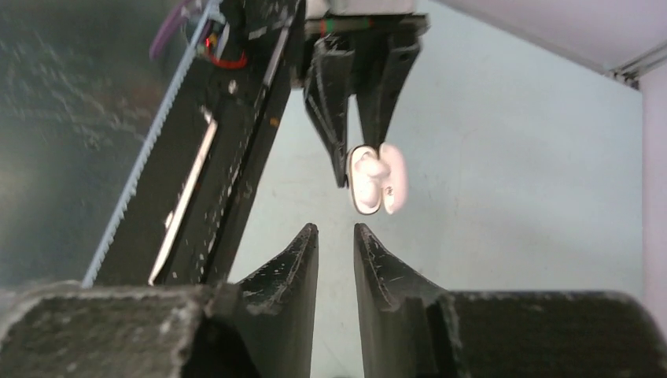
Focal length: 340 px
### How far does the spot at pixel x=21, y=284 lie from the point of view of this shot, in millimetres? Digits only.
392

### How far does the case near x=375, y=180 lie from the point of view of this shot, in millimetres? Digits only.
252

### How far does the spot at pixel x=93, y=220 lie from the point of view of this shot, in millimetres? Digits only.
424

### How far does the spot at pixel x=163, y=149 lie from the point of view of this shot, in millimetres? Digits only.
462

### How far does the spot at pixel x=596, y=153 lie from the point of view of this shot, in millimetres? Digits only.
653

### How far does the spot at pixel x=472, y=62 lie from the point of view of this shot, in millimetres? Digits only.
630

